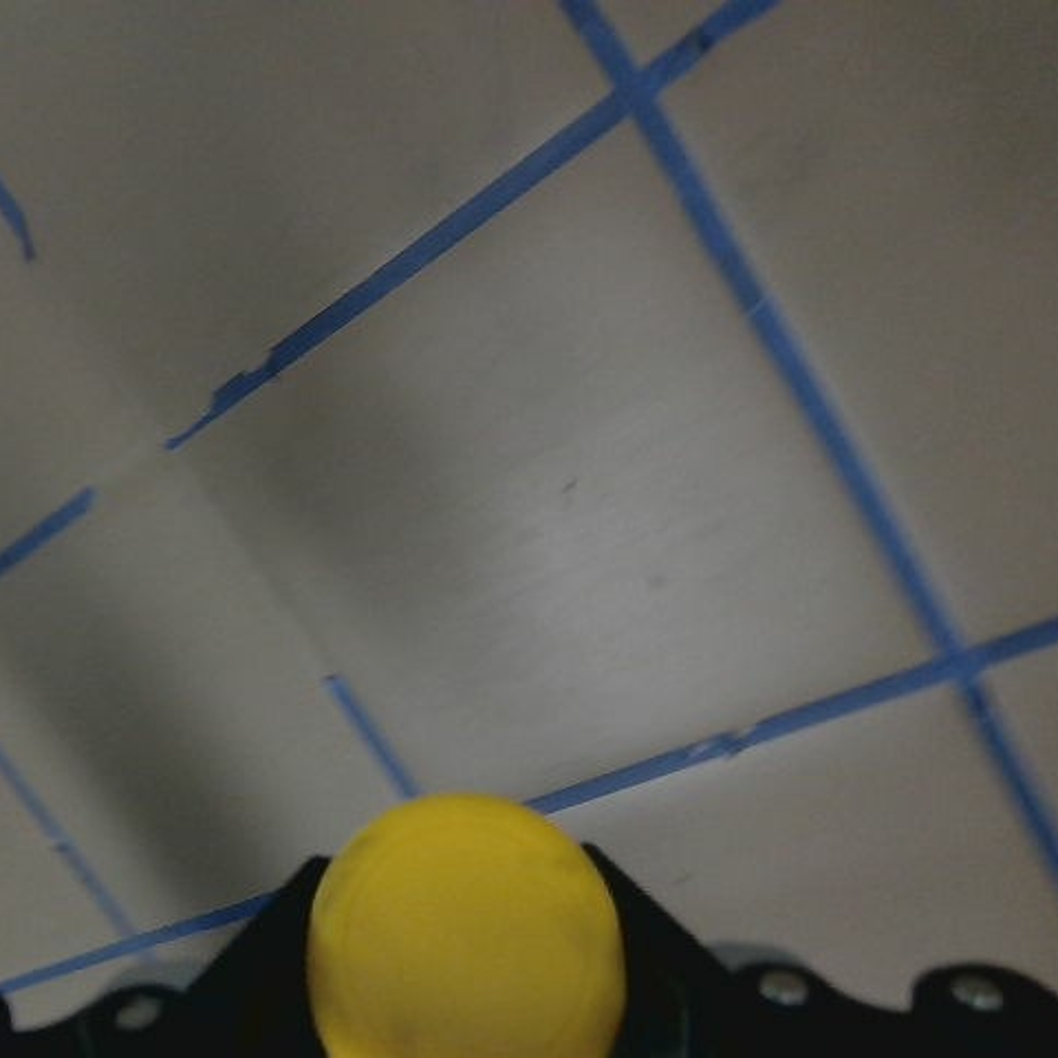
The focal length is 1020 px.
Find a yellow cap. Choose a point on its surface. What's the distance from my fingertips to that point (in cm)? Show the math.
Where the fingertips would meet: pixel (449, 905), depth ≈ 16.0 cm
Yellow cap: pixel (463, 924), depth ≈ 12.7 cm
Forward = object depth − fingertip depth = 12.7 − 16.0 = -3.3 cm
Right of the fingertips ≈ 0.0 cm
Down from the fingertips ≈ -1.0 cm
Total distance = √(forward² + right² + down²) = √((-3.3)² + 0.0² + (-1.0)²) = 3.4 cm
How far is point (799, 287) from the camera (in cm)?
35.2
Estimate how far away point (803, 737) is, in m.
0.419
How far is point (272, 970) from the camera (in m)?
0.120
